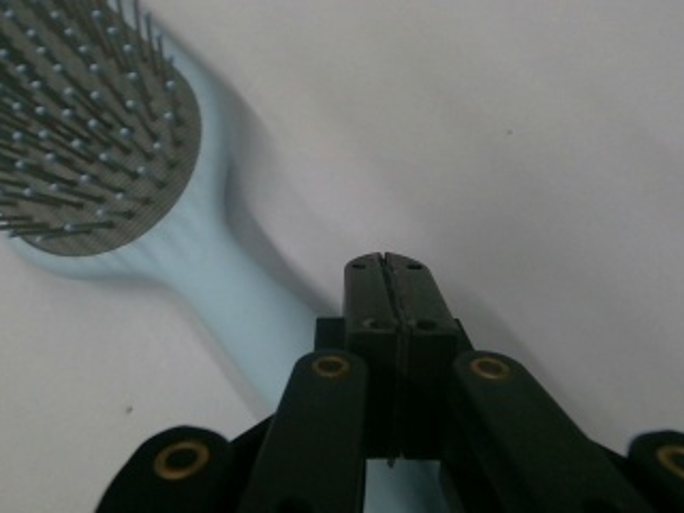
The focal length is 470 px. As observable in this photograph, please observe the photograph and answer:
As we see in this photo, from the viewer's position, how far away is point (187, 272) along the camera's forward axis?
11.6 cm

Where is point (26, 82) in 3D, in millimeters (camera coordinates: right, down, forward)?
(-84, -46, 121)

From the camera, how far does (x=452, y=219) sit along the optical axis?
0.131m

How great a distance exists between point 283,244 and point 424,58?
0.073m

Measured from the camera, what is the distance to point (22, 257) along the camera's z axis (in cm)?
13.8

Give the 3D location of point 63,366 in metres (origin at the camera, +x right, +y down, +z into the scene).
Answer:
(-0.079, 0.031, 0.129)

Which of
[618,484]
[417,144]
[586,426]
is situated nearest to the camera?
[618,484]

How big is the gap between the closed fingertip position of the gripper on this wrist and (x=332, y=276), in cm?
2.0

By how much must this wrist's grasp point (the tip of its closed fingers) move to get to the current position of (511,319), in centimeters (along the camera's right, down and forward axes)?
(3.8, 1.0, 1.0)

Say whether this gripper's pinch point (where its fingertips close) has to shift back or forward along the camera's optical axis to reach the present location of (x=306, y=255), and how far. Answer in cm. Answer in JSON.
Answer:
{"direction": "forward", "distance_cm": 1.9}

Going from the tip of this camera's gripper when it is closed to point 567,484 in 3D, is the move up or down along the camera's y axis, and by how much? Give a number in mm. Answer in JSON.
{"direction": "down", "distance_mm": 17}

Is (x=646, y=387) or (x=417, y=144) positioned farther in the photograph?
(x=417, y=144)

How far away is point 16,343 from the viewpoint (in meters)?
0.132

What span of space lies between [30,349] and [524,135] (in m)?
0.155

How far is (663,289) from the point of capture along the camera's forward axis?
12.2 centimetres

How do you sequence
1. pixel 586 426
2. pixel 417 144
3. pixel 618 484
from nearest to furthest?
pixel 618 484
pixel 586 426
pixel 417 144

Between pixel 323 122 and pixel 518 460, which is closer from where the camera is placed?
pixel 518 460

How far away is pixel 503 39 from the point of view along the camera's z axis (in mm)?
145

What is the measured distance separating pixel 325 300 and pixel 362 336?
5.7cm

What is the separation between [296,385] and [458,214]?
0.084m

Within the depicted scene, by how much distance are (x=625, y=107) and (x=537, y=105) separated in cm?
2.5

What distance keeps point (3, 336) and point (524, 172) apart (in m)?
0.158

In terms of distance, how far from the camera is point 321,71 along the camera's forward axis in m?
0.147

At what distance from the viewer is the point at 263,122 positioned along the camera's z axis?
14.4cm

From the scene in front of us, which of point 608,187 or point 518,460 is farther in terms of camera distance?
point 608,187

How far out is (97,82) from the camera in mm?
121

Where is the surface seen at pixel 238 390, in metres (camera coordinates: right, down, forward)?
(-0.027, 0.035, 0.121)
